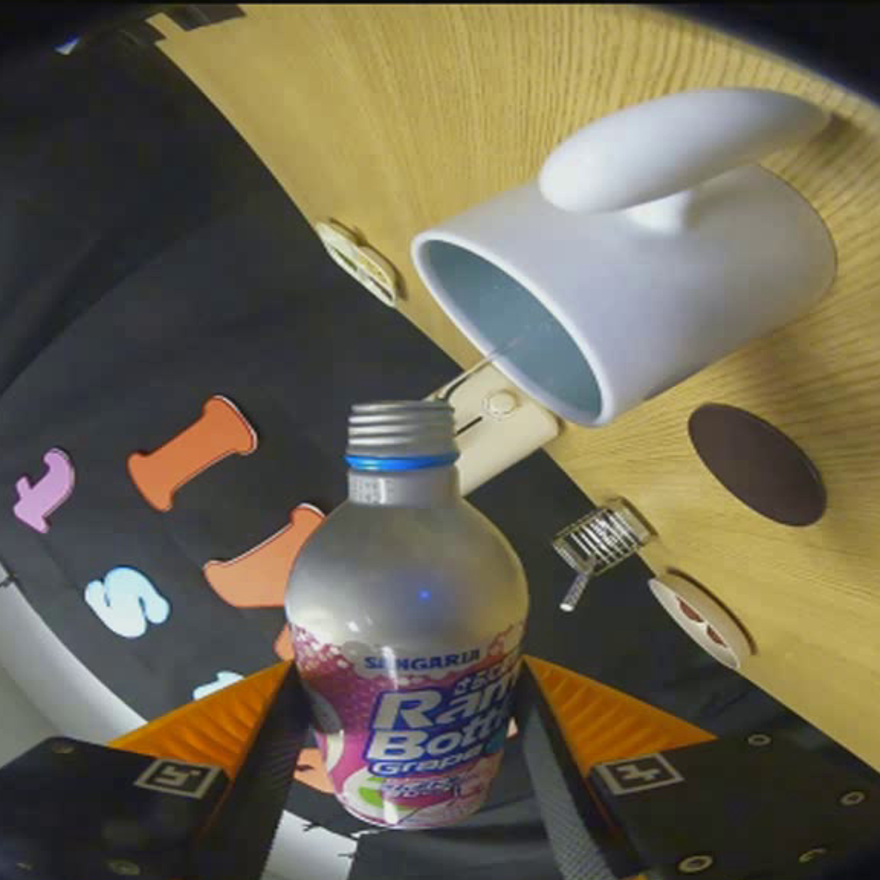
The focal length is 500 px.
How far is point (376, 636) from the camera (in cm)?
10.1
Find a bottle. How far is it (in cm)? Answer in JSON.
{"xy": [405, 581], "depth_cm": 10.3}
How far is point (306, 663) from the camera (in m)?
0.114
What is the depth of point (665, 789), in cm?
6.1
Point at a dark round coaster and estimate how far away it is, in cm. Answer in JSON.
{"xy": [744, 451], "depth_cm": 17.3}
